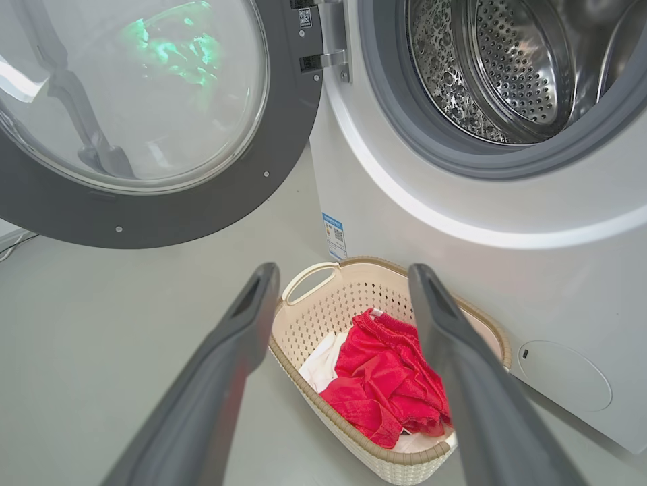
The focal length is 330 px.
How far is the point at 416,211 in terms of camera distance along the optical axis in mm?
478

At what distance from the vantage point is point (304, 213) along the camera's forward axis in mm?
969

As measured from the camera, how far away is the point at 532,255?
0.36 m

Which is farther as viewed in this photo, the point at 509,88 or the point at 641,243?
the point at 509,88

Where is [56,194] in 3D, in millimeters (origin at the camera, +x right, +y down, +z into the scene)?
(-284, -51, 349)

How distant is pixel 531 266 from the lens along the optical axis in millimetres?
365

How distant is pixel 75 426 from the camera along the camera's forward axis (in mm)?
533

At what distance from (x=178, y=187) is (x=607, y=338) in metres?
0.51

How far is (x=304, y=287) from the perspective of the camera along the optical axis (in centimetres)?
71.6

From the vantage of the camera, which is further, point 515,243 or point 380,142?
point 380,142

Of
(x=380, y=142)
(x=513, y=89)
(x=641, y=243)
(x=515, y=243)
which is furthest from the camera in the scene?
(x=513, y=89)

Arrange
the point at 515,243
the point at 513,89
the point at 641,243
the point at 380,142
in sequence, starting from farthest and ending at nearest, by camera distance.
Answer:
the point at 513,89
the point at 380,142
the point at 515,243
the point at 641,243

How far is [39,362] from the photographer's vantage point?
2.152ft

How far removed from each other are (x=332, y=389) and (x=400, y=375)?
8.8cm

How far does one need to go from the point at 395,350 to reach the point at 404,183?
243 millimetres

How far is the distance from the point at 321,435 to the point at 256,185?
1.188ft

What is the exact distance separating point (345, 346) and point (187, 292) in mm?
437

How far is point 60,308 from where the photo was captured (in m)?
0.79

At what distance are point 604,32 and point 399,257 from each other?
472mm

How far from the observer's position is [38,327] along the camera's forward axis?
73.9 cm

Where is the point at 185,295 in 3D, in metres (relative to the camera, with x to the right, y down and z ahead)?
(-0.316, 0.118, 0.758)

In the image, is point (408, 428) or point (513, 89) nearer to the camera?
point (408, 428)

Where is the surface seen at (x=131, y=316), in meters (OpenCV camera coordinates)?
(-0.419, 0.161, 0.724)
